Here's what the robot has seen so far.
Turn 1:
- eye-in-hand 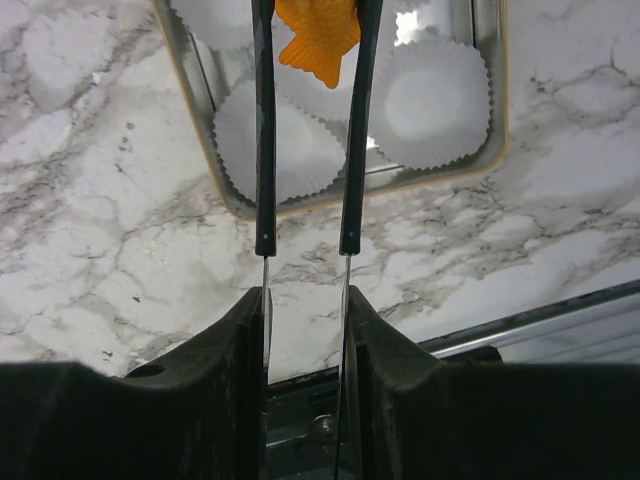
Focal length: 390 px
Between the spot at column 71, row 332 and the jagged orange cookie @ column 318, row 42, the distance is 374 mm.
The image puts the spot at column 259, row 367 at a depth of 102 mm.
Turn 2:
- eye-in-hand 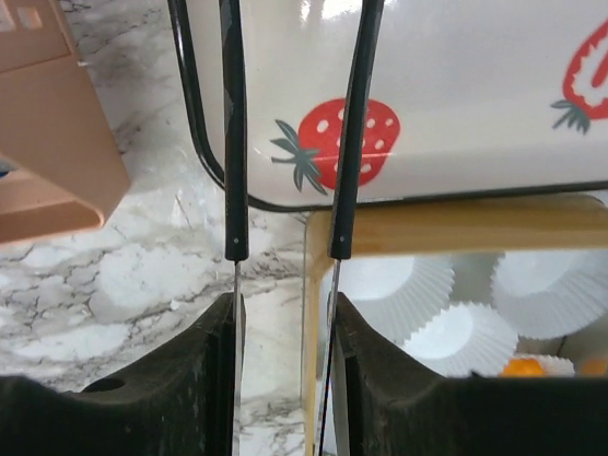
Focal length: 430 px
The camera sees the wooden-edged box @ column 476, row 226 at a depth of 208 mm.
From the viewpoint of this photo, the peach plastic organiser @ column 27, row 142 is 143 mm away.
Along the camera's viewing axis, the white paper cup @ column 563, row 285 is 266 mm out.
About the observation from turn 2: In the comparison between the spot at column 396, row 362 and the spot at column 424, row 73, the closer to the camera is the spot at column 396, row 362.
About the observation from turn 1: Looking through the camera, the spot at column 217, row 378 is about 68 mm away.
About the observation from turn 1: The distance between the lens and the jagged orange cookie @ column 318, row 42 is 138 mm.
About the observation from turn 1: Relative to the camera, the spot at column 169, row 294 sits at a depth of 356 mm.
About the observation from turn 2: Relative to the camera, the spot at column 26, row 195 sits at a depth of 221 mm.
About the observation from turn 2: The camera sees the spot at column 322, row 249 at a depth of 203 mm.
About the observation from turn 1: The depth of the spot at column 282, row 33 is 252 mm.
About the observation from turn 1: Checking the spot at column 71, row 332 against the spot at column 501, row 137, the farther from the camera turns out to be the spot at column 71, row 332.
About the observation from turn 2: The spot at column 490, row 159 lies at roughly 227 mm from the camera.
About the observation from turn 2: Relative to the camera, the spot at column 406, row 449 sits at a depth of 34 mm.
